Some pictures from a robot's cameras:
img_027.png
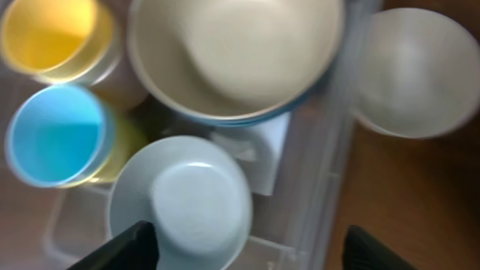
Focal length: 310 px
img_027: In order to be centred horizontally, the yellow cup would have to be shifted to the right.
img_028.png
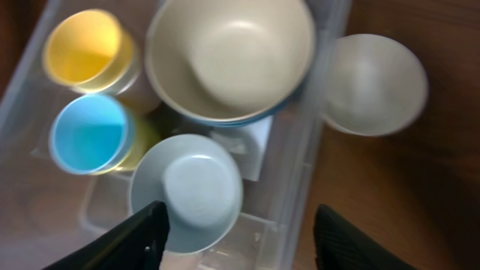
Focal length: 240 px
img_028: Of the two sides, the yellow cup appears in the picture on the left.
